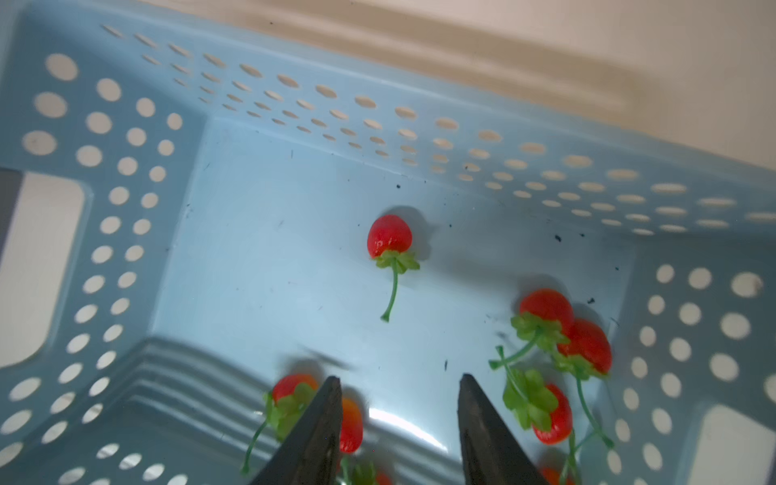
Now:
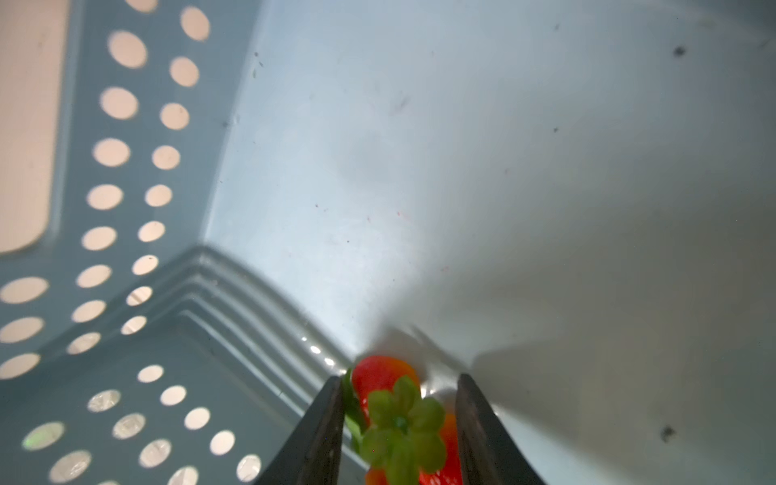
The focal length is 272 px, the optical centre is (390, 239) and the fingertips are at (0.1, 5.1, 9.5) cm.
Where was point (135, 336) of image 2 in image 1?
[92, 424]
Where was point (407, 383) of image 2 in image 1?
[303, 386]
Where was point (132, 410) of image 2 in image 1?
[97, 477]
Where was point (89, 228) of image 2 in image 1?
[72, 337]
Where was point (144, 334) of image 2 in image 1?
[100, 421]
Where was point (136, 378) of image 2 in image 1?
[96, 456]
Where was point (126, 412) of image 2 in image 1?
[92, 479]
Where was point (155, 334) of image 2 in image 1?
[109, 419]
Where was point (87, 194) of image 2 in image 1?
[75, 314]
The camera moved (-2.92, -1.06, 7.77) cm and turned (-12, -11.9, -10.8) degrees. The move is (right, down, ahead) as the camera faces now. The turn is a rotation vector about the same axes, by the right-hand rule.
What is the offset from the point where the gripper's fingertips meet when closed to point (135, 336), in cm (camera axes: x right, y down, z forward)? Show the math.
Same point in image 1: (92, 424)
Lens distortion: small
Without the rotation = (92, 424) rotated by (12, 11.9, 10.8) degrees = (195, 289)
Shift in x = 195 - 135 = 60 px
Pixels from centre = 195 - 390 = -195 px
Depth = (focal length * move right - pixels from centre * move ahead) / shift = (272 * (-2.92) - (-195) * 7.77) / 60 = (-794.24 - (-1515.15)) / 60 = 720.91 / 60 = 12.0 cm
Right of the camera ≈ -11.3 cm
Down from the camera ≈ 4.0 cm
From the fingertips = (right, down, depth) - fingertips = (-11.3, 4.0, 12.0) - (0.1, 5.1, 9.5) = (-11.4, -1.1, 2.5) cm
Between the fingers? no
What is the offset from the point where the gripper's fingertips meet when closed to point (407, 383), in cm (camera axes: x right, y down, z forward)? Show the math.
Same point in image 1: (303, 386)
Lens distortion: small
Without the rotation = (303, 386) rotated by (12, 11.9, 10.8) degrees = (349, 303)
Shift in y = 303 - 383 = -80 px
Pixels from centre = 303 - 239 = 64 px
Depth = (focal length * move down - pixels from centre * move ahead) / shift = (272 * (-1.06) - 64 * 7.77) / (-80) = (-288.32 - 497.28) / (-80) = -785.6 / (-80) = 9.8 cm
Right of the camera ≈ 0.6 cm
Down from the camera ≈ 4.8 cm
From the fingertips = (right, down, depth) - fingertips = (0.6, 4.8, 9.8) - (0.1, 5.1, 9.5) = (0.5, -0.3, 0.3) cm
Between the fingers? yes
